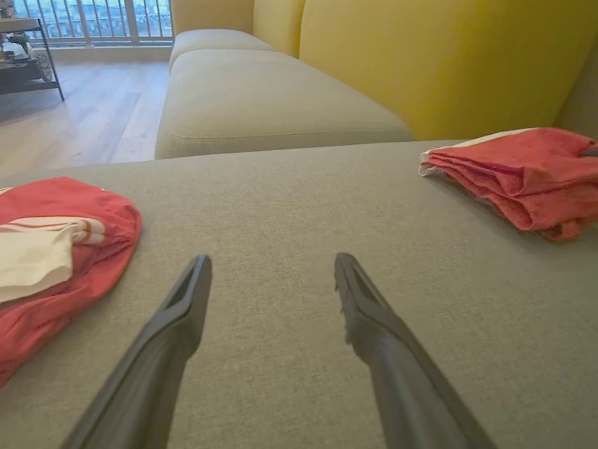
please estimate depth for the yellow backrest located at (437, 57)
0.701 m
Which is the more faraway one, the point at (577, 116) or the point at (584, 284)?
The point at (577, 116)
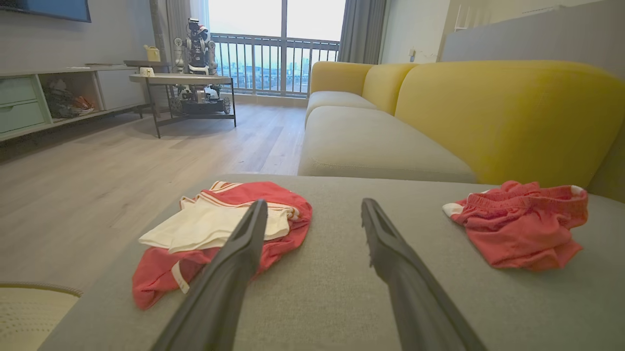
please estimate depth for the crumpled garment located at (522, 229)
0.288 m
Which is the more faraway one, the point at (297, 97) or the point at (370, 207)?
The point at (297, 97)
